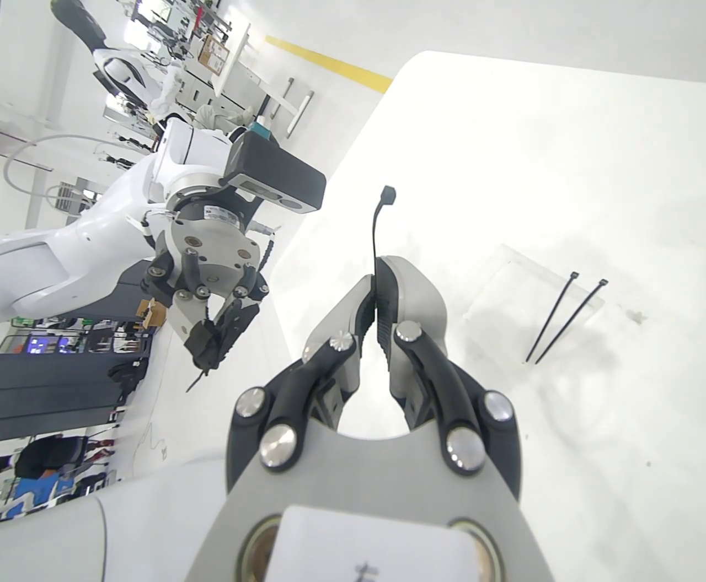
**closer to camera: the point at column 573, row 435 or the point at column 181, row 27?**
point at column 573, row 435

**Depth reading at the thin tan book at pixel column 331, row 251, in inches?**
Thin tan book not found

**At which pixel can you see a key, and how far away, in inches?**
No key in this image

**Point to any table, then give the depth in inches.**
column 496, row 137, 12.4 inches

